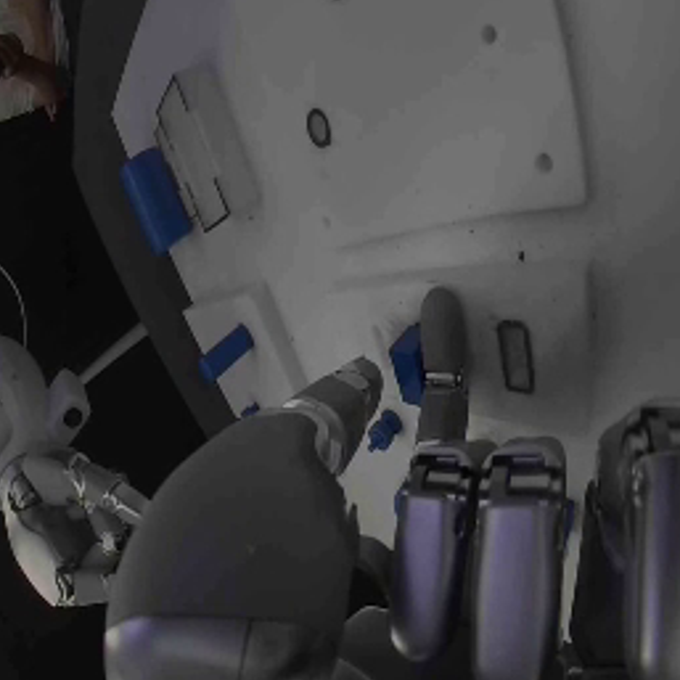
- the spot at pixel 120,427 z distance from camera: 129.7 centimeters
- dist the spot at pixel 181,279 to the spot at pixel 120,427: 122.4 centimeters
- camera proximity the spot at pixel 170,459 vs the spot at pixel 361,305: The spot at pixel 361,305
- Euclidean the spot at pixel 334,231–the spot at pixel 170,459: 148.9 centimeters
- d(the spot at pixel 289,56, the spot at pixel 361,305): 8.8 centimeters
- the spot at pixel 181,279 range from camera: 36.1 centimeters
